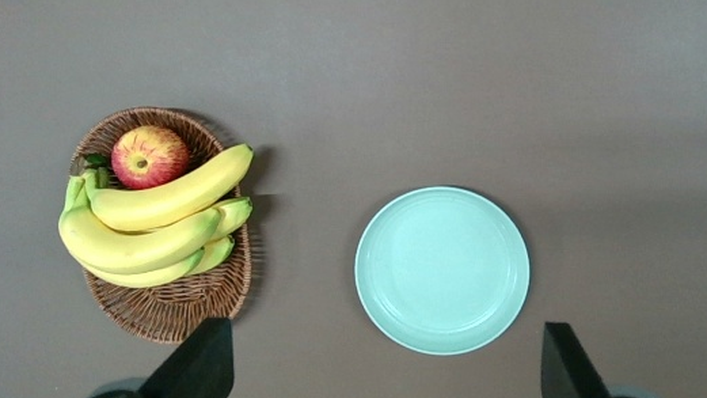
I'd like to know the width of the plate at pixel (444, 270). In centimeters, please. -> Somewhere near 20.2 centimeters.
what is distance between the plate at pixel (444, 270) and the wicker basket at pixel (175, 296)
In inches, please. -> Roughly 13.0 inches in a straight line.
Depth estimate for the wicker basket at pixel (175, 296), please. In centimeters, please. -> Depth: 63.8 centimeters.
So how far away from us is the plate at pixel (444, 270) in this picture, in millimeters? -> About 616 millimeters from the camera.
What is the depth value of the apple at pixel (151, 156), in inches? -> Estimated at 21.9 inches.
